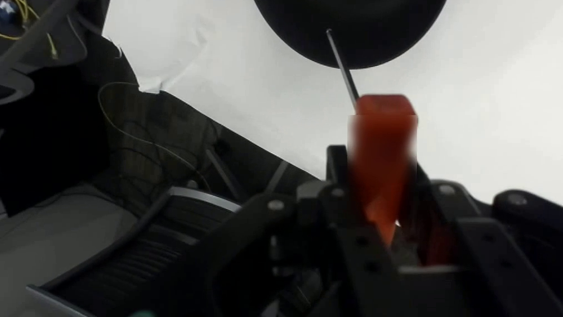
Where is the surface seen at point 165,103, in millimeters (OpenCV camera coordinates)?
(-463, -221, 1694)

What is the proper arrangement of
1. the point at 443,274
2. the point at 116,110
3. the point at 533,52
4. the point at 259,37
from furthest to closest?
the point at 116,110, the point at 259,37, the point at 533,52, the point at 443,274

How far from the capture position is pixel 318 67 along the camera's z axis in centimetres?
45.7

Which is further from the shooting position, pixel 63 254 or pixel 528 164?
pixel 63 254

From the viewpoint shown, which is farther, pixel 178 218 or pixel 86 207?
pixel 86 207

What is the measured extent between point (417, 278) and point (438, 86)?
347 mm

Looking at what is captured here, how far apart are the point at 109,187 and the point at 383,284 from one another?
231.8 cm

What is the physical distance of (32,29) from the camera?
90.8 cm

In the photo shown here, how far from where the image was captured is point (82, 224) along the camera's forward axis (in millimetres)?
2033

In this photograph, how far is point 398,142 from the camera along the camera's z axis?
0.443 ft

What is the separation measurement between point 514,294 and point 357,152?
0.240 ft

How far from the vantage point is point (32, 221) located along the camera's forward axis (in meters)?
1.96

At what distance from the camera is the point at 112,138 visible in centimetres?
198.0

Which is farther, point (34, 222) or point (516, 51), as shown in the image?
point (34, 222)

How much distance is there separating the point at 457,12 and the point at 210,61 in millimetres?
296

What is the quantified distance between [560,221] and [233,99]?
463 mm

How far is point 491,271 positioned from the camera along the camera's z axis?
0.08 meters

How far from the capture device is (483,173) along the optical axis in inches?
16.43

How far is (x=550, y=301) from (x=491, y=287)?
10 mm

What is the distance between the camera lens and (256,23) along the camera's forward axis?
46.9 centimetres

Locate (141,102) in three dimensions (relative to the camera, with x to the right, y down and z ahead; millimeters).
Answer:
(-578, -231, 1759)

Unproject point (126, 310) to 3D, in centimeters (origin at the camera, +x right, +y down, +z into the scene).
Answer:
(-3.1, 3.0, 8.4)

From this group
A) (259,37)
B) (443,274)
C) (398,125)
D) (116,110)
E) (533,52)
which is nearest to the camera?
(443,274)
